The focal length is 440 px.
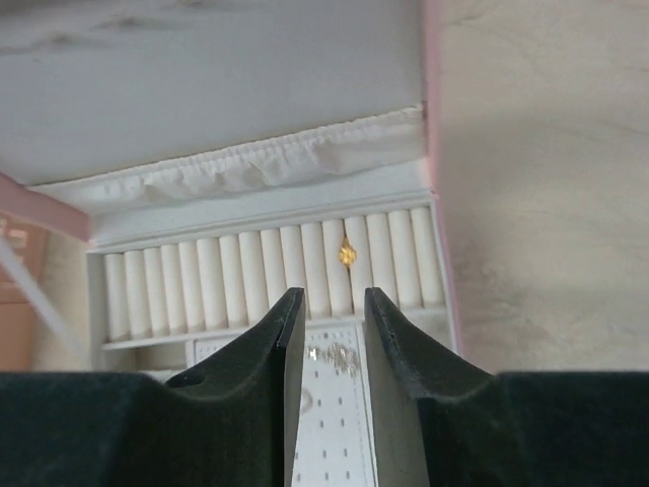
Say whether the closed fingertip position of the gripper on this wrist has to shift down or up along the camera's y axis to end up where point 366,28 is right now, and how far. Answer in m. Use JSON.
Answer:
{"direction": "up", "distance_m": 0.094}

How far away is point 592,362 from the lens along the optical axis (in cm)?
29.0

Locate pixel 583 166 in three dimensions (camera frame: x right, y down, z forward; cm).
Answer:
(18.3, -5.4, 30.4)

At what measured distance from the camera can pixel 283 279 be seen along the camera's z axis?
27.3 centimetres

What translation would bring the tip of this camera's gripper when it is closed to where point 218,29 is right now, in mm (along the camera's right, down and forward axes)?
(-39, -90, 1)

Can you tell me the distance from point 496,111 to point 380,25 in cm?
19.8

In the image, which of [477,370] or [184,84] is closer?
[477,370]

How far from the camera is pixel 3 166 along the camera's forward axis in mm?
224

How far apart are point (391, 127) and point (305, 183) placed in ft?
0.213

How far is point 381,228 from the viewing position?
26.2 centimetres

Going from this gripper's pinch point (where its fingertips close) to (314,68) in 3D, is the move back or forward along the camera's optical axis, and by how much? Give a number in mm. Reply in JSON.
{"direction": "forward", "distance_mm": 25}

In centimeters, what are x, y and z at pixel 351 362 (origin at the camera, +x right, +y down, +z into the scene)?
(1.5, 6.8, 25.1)

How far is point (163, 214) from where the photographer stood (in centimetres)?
28.0

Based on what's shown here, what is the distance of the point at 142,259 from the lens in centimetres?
29.5

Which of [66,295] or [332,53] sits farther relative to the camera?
[66,295]

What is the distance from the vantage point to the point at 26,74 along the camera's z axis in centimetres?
16.3

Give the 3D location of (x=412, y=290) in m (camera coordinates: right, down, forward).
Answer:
(0.051, 0.027, 0.253)

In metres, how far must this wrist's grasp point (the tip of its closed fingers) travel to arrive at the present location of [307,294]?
0.120

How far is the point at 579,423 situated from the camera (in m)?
0.030

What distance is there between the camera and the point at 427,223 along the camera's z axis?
0.256 m

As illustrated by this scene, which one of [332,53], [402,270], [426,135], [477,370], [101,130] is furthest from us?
[402,270]

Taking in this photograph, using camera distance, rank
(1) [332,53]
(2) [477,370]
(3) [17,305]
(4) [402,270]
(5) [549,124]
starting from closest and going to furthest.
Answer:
(2) [477,370], (1) [332,53], (4) [402,270], (5) [549,124], (3) [17,305]

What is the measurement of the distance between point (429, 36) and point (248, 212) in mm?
148

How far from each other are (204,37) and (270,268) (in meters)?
0.149

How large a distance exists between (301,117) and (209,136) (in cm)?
4.6

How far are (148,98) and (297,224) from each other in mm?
116

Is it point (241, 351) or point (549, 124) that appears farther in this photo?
point (549, 124)
